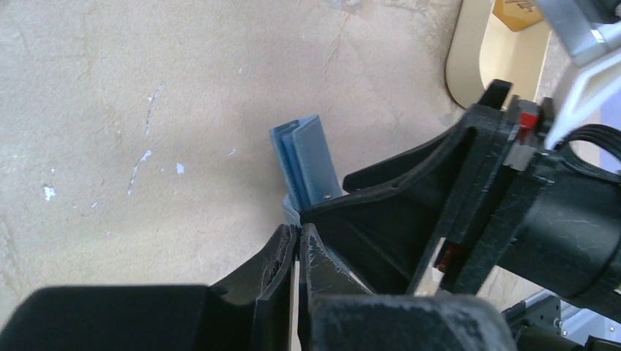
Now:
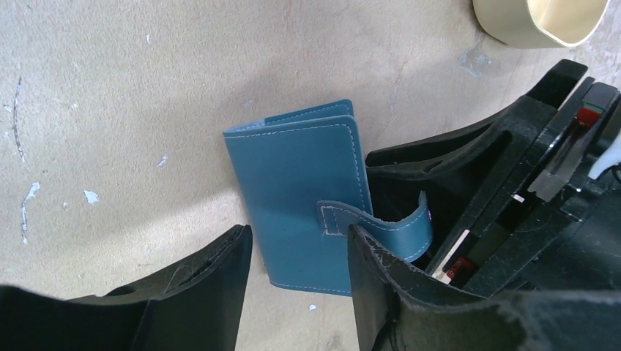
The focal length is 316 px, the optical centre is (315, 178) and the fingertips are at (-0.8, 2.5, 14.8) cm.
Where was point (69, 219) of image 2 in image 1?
[161, 182]
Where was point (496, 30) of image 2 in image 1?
[464, 102]
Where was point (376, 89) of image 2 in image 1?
[381, 130]
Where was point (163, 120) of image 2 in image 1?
[238, 123]
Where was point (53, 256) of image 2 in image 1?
[142, 209]
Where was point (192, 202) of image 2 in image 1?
[245, 188]
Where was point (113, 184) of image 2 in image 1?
[196, 162]
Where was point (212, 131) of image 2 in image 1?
[267, 137]
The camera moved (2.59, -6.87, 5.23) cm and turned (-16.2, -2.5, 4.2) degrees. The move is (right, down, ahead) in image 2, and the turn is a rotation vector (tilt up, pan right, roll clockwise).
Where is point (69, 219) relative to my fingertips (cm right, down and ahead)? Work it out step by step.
Same point in image 1: (161, 182)
Lens distortion: small
Corrected for the turn = (161, 182) rotated by (16.2, 2.5, -4.2) degrees = (171, 103)
Disparity in y = 103 - 219 = -116 px
Pixels from centre = 103 - 178 = -75 px
Depth = (focal length * move down - pixels from centre * move ahead) / disparity = (316 * (-6.87) - (-75) * 5.23) / (-116) = (-2170.92 - (-392.25)) / (-116) = -1778.67 / (-116) = 15.3 cm
Right of the camera ≈ -12.1 cm
Down from the camera ≈ 2.0 cm
Offset = (right, down, depth) - fingertips = (-12.1, 2.0, 15.3) - (-0.8, 2.5, 14.8) = (-11.3, -0.5, 0.5) cm
Between the fingers? no
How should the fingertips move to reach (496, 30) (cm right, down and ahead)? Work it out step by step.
Same point in image 1: (464, 102)
Lens distortion: small
Corrected for the turn = (464, 102) rotated by (16.2, 2.5, -4.2) degrees = (491, -19)
Disparity in y = -19 - 30 = -49 px
Pixels from centre = -19 - 178 = -197 px
Depth = (focal length * move down - pixels from centre * move ahead) / disparity = (316 * (-6.87) - (-197) * 5.23) / (-49) = (-2170.92 - (-1030.31)) / (-49) = -1140.61 / (-49) = 23.3 cm
Right of the camera ≈ 13.6 cm
Down from the camera ≈ -11.1 cm
Offset = (right, down, depth) - fingertips = (13.6, -11.1, 23.3) - (-0.8, 2.5, 14.8) = (14.4, -13.6, 8.5) cm
Between the fingers? no
